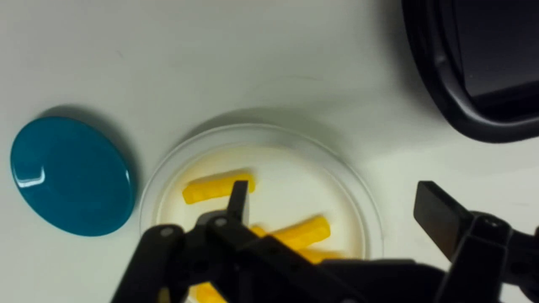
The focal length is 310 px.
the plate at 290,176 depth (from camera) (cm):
22
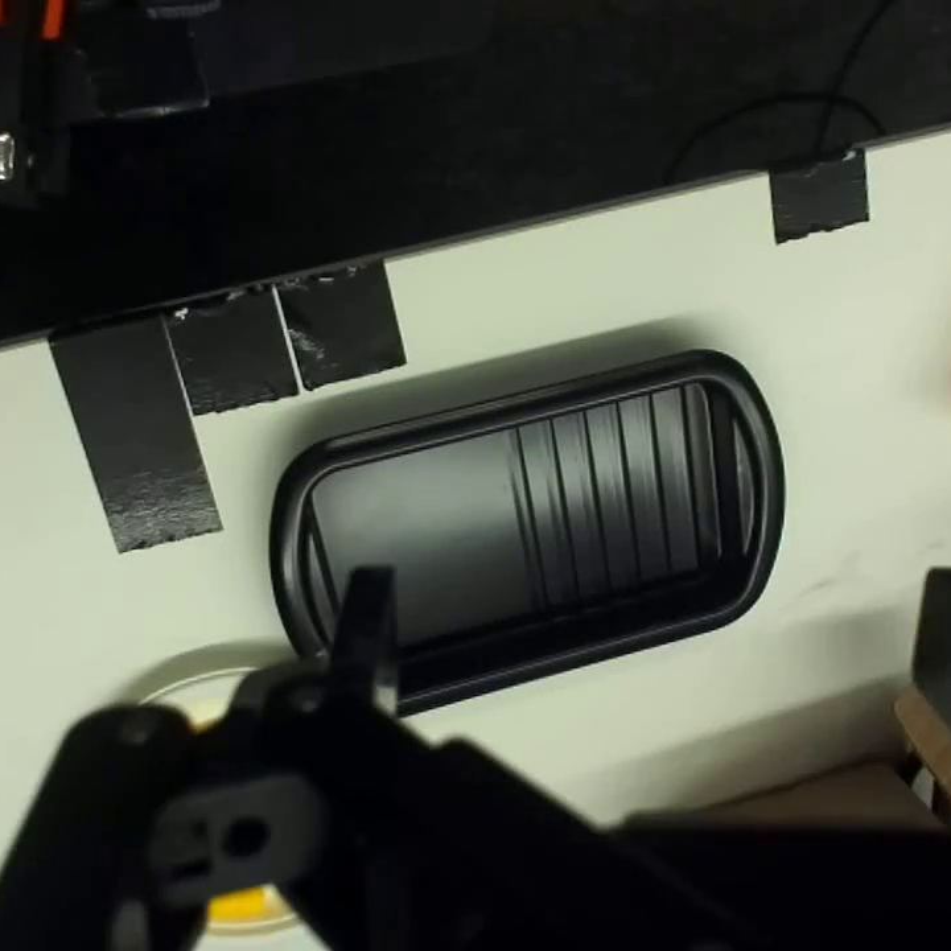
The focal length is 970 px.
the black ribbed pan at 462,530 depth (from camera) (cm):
48
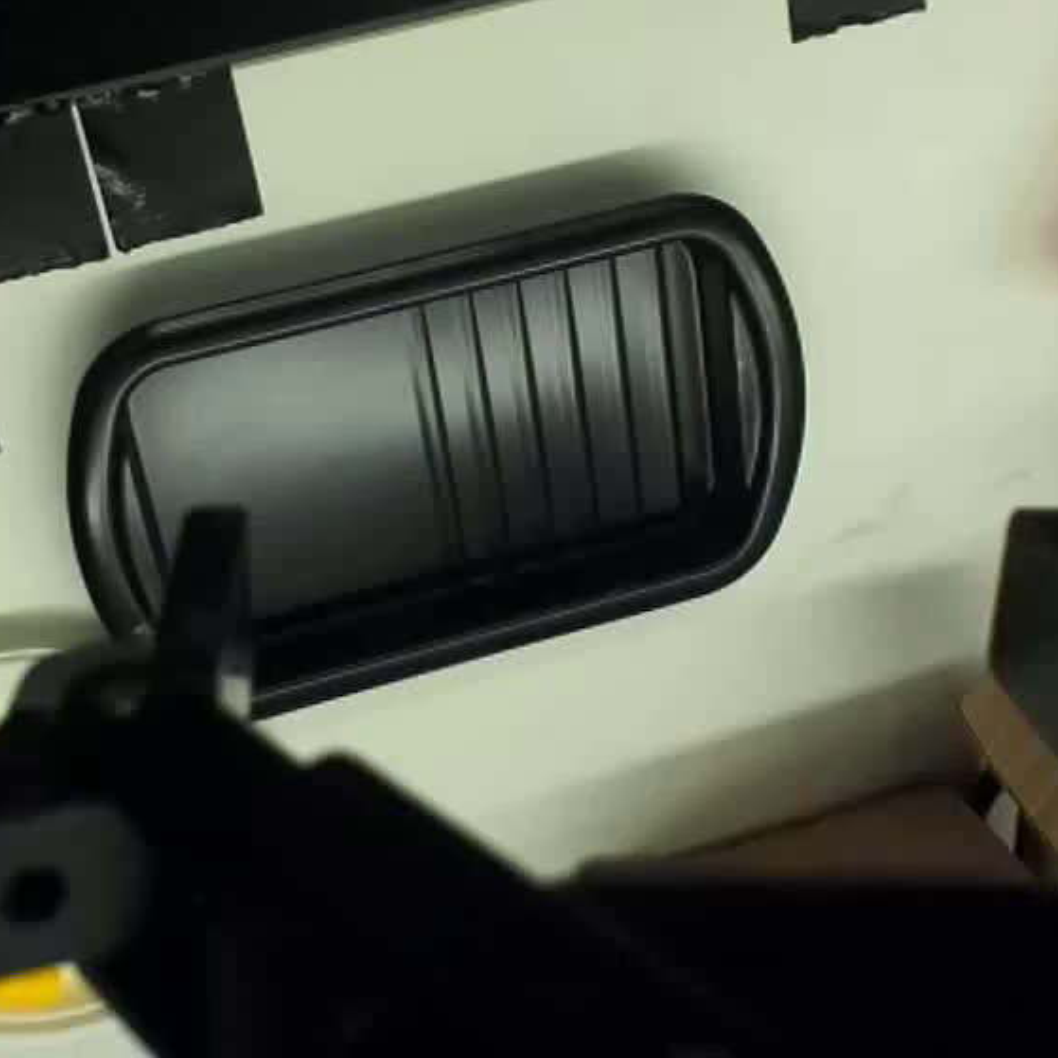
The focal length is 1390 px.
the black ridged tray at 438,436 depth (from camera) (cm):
49
